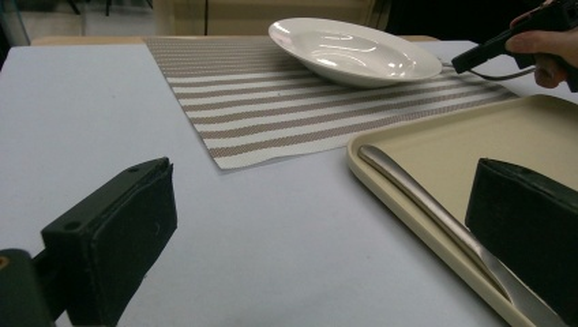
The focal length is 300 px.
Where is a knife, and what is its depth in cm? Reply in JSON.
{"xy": [438, 220], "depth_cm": 18.2}
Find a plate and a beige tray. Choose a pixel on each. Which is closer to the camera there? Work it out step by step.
Plate: at (355, 51), depth ≈ 42.5 cm
Beige tray: at (545, 130), depth ≈ 32.9 cm
Depths: 32.9 < 42.5
Closer: beige tray
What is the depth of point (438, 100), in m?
0.356
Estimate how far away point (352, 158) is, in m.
0.207
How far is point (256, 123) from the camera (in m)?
0.252
